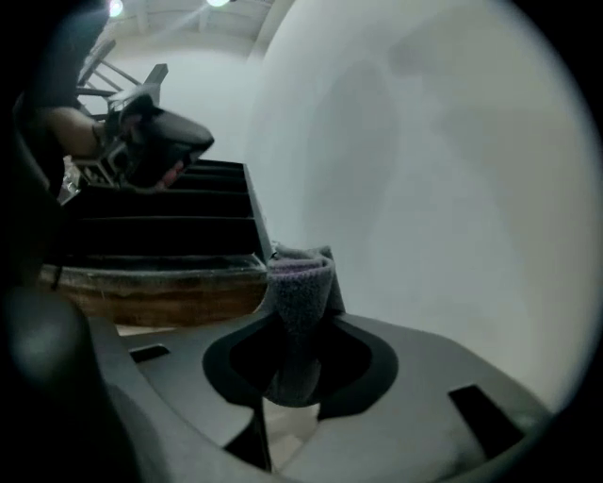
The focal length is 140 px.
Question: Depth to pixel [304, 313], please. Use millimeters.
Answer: That's 85 millimeters.

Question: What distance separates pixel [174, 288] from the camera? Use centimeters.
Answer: I'd say 28.4 centimeters.

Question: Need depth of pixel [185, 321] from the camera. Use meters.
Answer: It's about 0.297 meters away.

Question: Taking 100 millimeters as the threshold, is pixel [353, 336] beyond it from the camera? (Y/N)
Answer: N.

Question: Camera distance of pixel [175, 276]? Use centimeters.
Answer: About 28.6 centimeters.

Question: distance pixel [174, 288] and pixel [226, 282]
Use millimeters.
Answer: Best guess: 145 millimeters.

